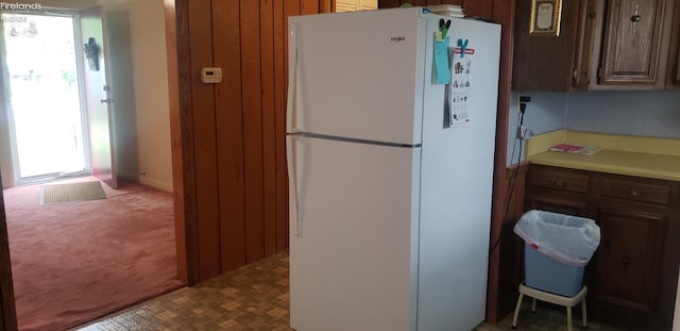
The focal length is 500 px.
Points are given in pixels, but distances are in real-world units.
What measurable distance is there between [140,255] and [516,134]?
268cm

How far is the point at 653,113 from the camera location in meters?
2.98

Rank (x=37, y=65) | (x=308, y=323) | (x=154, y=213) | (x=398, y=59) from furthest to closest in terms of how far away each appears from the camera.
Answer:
(x=37, y=65) → (x=154, y=213) → (x=308, y=323) → (x=398, y=59)

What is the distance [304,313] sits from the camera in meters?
2.49

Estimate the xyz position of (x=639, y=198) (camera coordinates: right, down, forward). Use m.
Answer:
(1.49, 0.16, 2.51)

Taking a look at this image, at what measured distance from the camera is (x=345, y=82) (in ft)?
7.00

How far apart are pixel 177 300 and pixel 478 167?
6.11ft

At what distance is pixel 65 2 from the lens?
224 inches

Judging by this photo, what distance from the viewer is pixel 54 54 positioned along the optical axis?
5895mm

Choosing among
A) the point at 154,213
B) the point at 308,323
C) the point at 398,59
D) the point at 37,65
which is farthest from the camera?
the point at 37,65

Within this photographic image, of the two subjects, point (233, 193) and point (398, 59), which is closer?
point (398, 59)

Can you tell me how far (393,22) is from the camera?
76.9 inches

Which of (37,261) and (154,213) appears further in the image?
(154,213)

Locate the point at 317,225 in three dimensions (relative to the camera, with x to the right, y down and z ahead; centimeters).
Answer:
(-11, 28, 234)

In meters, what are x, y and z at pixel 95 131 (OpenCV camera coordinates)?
(-2.88, -0.40, 5.92)

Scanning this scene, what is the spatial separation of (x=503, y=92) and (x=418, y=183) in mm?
816

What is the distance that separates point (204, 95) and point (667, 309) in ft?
9.08

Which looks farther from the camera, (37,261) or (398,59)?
(37,261)

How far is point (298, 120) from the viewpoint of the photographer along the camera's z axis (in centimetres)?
234

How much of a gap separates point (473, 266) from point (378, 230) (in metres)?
0.69

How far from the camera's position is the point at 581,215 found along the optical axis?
8.82 feet

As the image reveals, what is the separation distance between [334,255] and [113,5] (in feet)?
15.7

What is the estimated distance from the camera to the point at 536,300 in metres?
2.89
